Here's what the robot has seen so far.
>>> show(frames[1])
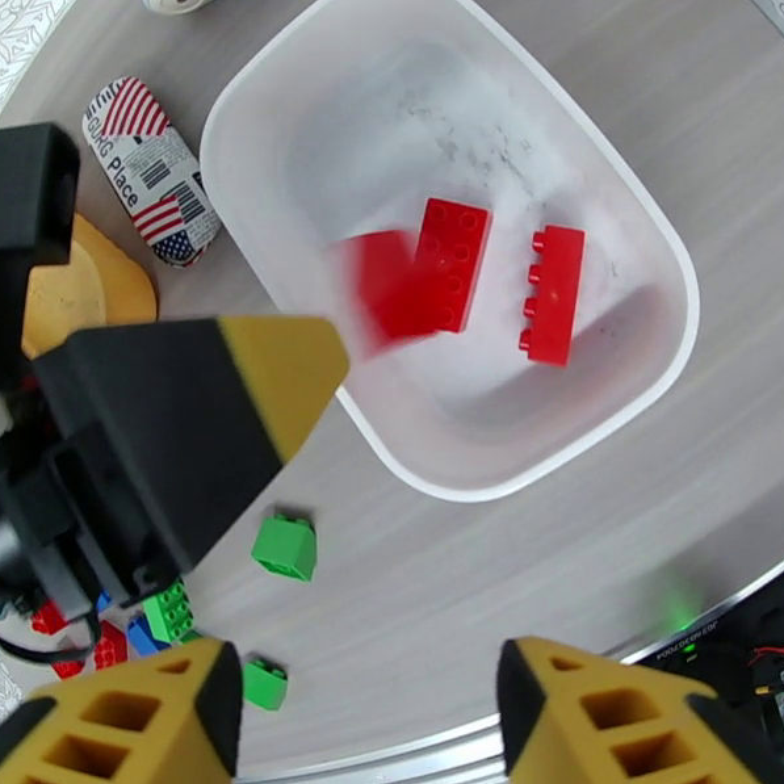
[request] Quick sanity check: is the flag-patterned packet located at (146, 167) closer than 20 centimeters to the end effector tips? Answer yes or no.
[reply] no
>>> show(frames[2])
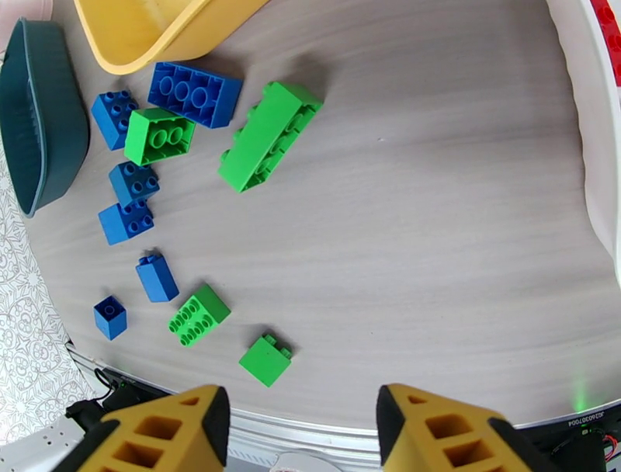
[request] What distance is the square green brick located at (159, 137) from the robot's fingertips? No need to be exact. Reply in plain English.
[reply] The gap between the jaw tips and the square green brick located at (159, 137) is about 18 centimeters.
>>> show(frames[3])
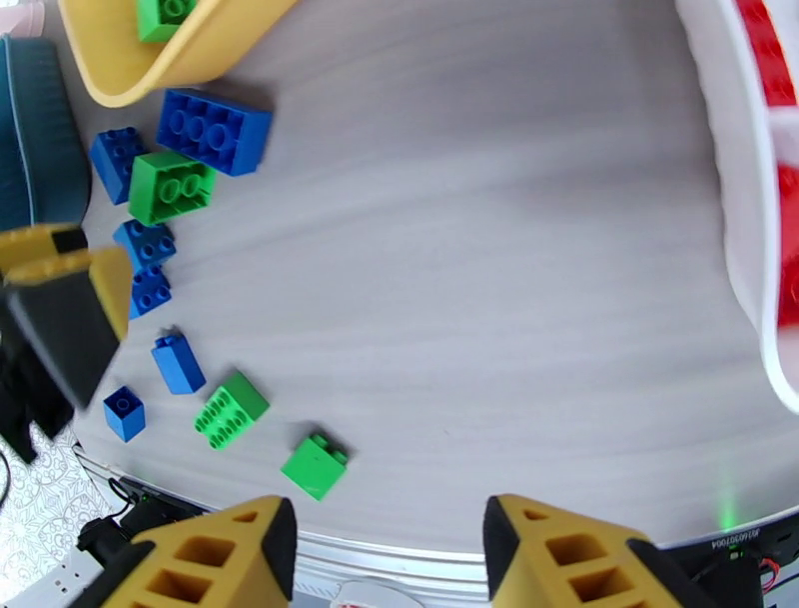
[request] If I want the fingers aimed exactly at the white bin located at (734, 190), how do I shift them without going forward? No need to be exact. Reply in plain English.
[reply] In the wrist camera view, aligning the jaws with the white bin located at (734, 190) takes a move of 14 centimeters right and 7 centimeters up.
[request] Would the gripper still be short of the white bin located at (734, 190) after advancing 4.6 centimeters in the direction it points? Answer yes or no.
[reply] yes
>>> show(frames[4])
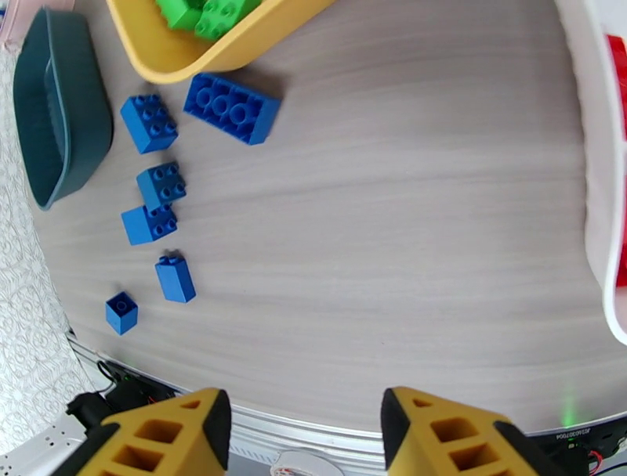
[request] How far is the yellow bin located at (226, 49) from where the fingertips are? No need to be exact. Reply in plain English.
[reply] The straight-line distance between the gripper tips and the yellow bin located at (226, 49) is 16 centimeters.
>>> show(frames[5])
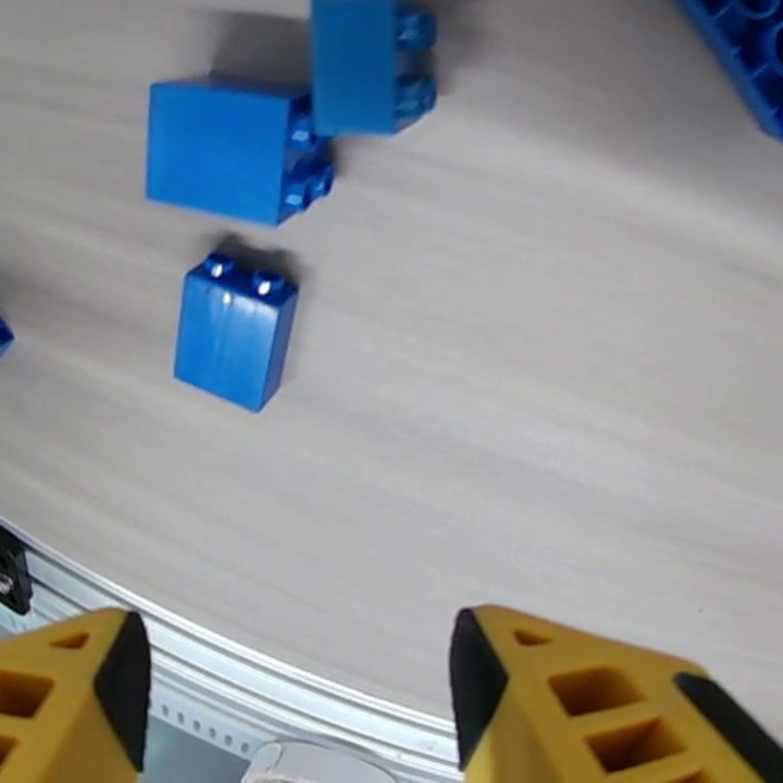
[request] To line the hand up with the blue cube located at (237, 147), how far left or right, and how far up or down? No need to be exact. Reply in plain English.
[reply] To point right at the blue cube located at (237, 147), I need to shift 2 centimeters left and 5 centimeters up.
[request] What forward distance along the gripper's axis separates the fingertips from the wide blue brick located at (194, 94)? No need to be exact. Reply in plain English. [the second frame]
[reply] Only counting the approach direction, the wide blue brick located at (194, 94) is forward of the fingertip plane by 14 centimeters.
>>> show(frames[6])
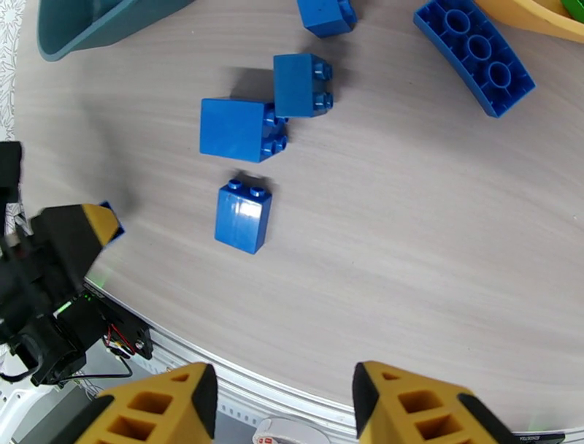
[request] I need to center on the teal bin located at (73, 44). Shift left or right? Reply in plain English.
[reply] Horizontally, the teal bin located at (73, 44) is offset from the gripper to the left.
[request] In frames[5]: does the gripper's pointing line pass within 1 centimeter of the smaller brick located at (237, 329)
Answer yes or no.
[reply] no
